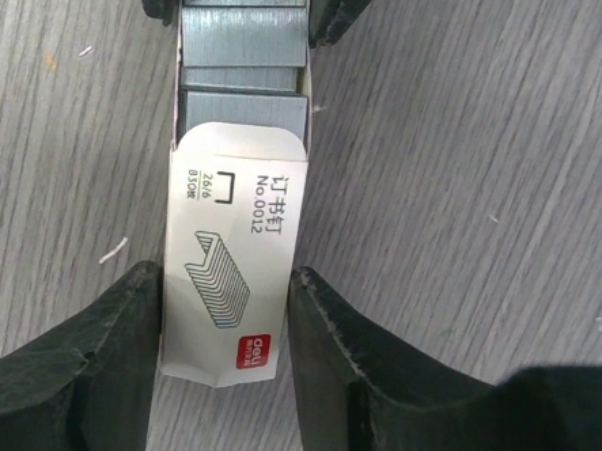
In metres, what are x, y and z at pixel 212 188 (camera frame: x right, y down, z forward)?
(-0.018, -0.008, 0.119)

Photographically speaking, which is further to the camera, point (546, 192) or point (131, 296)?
point (546, 192)

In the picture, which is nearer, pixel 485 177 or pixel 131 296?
pixel 131 296

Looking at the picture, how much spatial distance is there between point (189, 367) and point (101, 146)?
0.184 feet

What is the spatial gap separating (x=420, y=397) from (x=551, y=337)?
0.12 meters

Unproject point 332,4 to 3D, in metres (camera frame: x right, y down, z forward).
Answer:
(0.005, -0.040, 0.107)

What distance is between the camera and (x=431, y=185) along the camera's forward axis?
0.505 feet

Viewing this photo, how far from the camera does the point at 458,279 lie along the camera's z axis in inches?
6.45

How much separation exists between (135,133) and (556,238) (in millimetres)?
114

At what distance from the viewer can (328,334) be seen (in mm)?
98

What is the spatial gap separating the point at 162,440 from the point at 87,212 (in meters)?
0.07

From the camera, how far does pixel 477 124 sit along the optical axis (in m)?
0.15

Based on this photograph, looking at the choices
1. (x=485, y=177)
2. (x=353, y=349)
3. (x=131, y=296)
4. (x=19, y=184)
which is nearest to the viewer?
(x=353, y=349)

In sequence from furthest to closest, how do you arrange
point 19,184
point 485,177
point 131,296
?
1. point 485,177
2. point 19,184
3. point 131,296

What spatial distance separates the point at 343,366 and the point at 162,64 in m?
0.08

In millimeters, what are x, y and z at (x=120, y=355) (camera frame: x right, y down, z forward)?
(-30, 22, 96)

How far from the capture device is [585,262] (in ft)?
0.56

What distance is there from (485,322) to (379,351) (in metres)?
0.09

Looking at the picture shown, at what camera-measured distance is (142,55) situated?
131 mm

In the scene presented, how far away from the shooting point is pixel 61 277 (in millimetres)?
144

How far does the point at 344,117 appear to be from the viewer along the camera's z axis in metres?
0.14

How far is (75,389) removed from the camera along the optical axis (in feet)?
0.23

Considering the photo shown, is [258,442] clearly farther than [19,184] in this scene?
Yes
